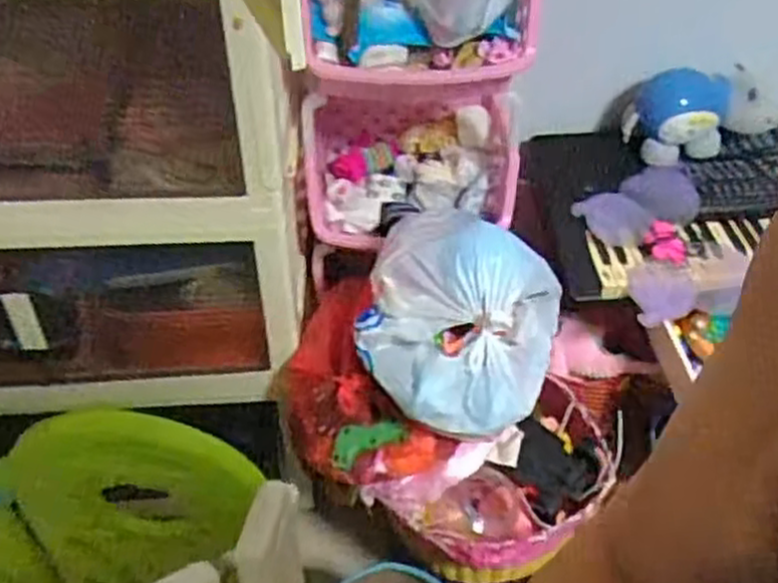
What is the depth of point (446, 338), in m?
0.948
